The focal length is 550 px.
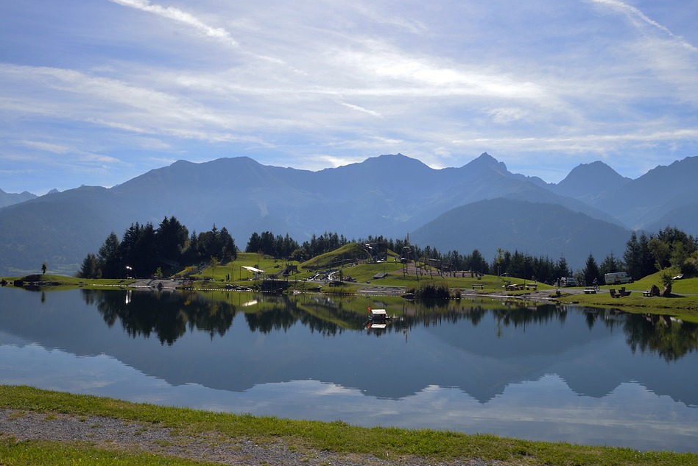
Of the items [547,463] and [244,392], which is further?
[244,392]

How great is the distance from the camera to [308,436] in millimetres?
19427

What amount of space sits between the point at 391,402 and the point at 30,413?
17003 millimetres

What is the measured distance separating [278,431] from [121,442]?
17.3 ft

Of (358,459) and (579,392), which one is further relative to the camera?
(579,392)

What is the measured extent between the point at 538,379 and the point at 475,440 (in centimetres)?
2169

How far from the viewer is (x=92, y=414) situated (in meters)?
22.0

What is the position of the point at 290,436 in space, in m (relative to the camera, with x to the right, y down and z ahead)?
(-2.09, 7.30, 19.41)

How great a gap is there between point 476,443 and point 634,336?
51.1 m

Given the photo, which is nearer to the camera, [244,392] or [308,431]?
[308,431]

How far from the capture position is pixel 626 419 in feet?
87.7

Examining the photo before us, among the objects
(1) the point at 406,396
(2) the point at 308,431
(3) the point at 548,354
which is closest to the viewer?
(2) the point at 308,431

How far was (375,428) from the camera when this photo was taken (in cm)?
2122

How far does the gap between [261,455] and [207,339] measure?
39.0 metres

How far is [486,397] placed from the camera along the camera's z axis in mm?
31818

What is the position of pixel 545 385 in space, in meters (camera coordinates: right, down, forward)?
(13.33, 10.37, 36.37)

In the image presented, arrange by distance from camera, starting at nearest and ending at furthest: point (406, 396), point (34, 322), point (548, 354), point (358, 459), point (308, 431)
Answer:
point (358, 459)
point (308, 431)
point (406, 396)
point (548, 354)
point (34, 322)

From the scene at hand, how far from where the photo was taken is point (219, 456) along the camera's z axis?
17.1m

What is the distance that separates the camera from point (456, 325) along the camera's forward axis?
75.6 meters

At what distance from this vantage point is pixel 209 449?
701 inches

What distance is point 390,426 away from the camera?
77.2ft

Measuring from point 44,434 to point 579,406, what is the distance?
25.8 m

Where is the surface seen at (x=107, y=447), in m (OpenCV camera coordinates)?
(-7.78, 6.96, 17.70)
